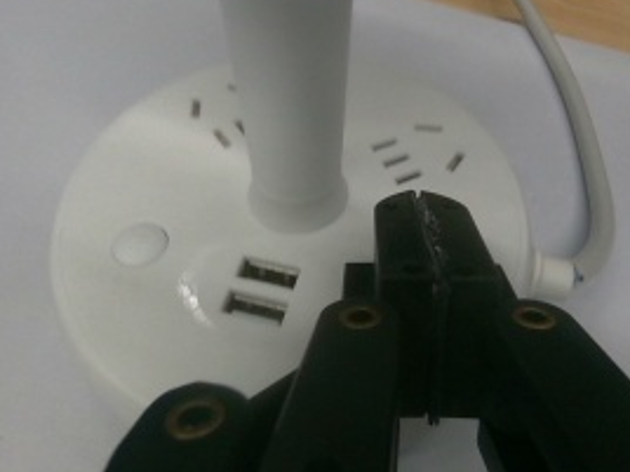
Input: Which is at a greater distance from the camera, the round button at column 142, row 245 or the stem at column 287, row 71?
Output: It's the round button.
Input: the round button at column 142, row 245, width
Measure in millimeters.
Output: 11 mm or so.
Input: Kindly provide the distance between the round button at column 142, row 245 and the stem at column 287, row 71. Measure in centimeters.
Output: approx 5.7 cm
